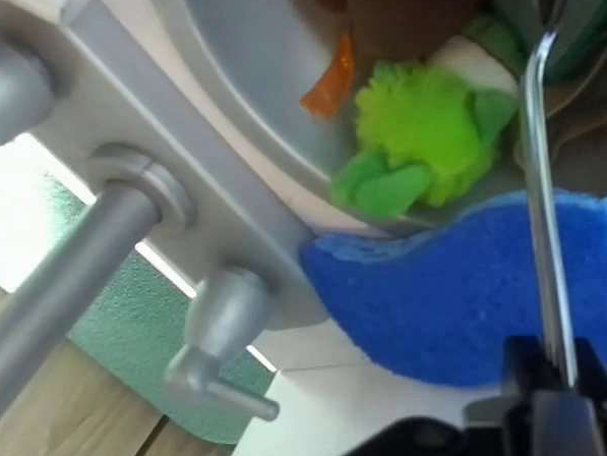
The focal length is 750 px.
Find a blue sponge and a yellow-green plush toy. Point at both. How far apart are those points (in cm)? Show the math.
Blue sponge: at (428, 295), depth ≈ 23.5 cm
Yellow-green plush toy: at (437, 104), depth ≈ 21.6 cm
Gap across the image ≈ 5.6 cm
Depth gap = 23.5 - 21.6 = 1.9 cm
Total distance = sqrt(gap across the image^2 + depth gap^2) = sqrt(5.6^2 + 1.9^2) = 5.9 cm
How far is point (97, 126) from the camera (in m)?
0.236
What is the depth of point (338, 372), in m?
0.335
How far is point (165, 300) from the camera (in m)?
0.571
